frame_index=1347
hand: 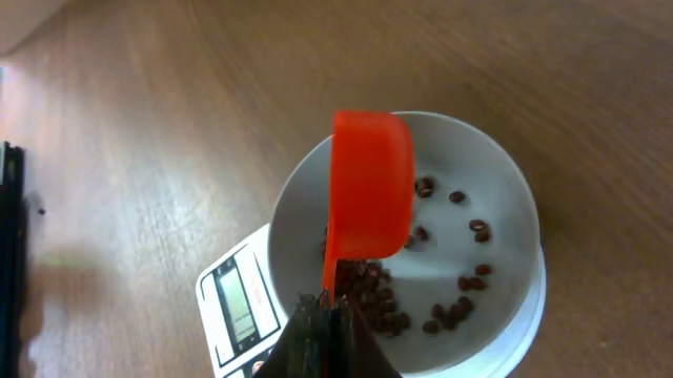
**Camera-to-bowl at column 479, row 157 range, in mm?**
160 millimetres.

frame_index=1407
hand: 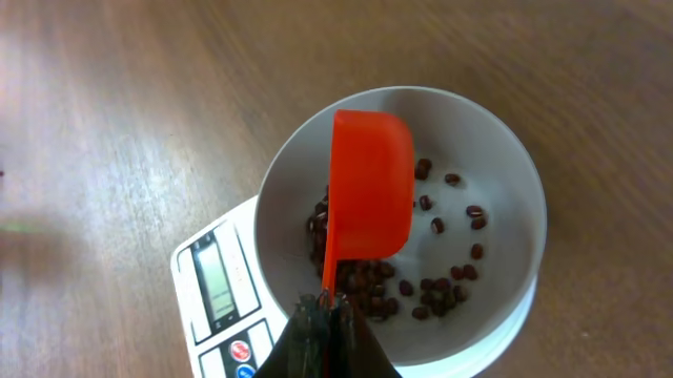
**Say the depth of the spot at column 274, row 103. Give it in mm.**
297 millimetres.

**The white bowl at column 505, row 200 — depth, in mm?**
151 millimetres.

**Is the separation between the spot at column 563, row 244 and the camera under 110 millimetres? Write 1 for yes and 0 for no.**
0

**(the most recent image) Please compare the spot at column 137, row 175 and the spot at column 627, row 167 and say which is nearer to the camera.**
The spot at column 627, row 167.

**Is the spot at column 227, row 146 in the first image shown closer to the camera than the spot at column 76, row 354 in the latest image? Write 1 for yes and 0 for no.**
0

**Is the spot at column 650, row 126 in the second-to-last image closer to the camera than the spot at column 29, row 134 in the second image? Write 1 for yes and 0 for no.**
1

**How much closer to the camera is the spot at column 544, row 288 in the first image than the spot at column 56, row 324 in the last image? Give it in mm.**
105 millimetres.

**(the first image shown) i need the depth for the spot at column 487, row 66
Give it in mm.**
265 millimetres.

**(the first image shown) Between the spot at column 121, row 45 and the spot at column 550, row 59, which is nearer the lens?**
The spot at column 550, row 59.

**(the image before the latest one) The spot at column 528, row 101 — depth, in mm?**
241 millimetres.

